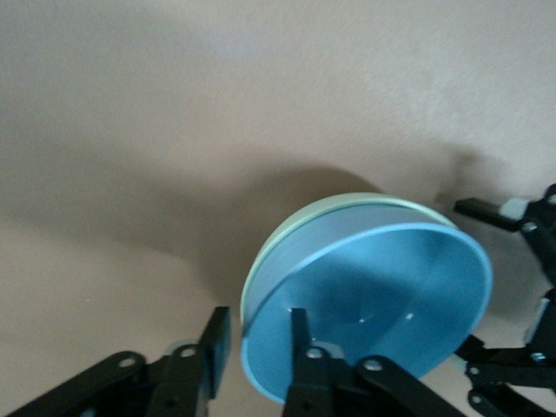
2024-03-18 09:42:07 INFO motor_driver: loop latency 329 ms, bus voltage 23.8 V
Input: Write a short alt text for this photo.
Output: Robot grippers around nested pastel bowls
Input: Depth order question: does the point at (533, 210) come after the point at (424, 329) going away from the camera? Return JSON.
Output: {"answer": false}
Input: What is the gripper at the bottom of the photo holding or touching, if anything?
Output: The black gripper appears to have one finger inside the blue bowl and the other outside it, gripping or about to grip its rim.
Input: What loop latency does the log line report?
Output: The log line reports a loop latency of 329 ms.
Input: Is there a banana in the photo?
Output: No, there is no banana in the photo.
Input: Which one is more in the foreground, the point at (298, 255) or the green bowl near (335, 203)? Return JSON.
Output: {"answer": "point at (298, 255)"}
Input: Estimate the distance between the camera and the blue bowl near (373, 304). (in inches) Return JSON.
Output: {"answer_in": 9.3}
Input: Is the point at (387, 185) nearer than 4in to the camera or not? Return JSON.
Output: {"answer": false}
